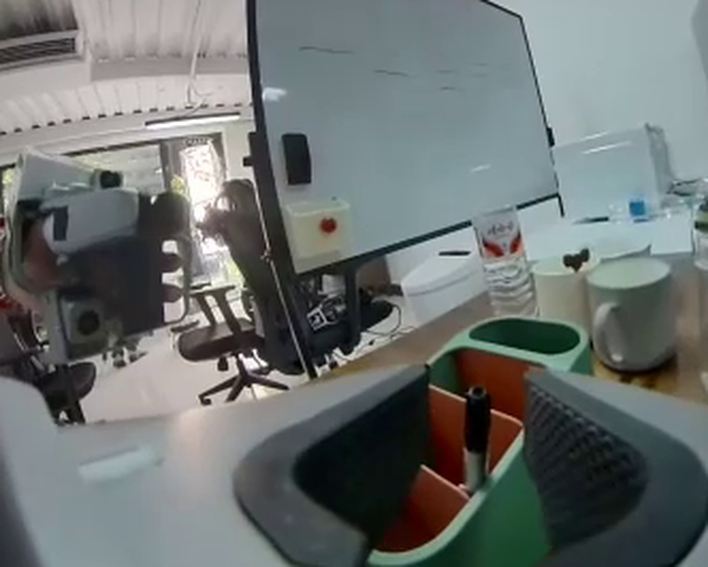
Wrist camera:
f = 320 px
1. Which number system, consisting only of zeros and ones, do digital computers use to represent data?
The binary system.
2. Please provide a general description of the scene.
The photograph shows an office or workshop interior in which dark gripper fingers are positioned around a green organiser with reddish-orange compartments. Mugs and a clear plastic bottle stand nearby on a table. A large whiteboard, black office chairs and a bright window appear in the background.
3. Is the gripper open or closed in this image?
The gripper is open.
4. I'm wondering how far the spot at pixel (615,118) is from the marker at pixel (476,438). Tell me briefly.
Around 1793 millimeters, point to point.
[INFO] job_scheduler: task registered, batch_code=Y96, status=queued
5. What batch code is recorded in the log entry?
Y96
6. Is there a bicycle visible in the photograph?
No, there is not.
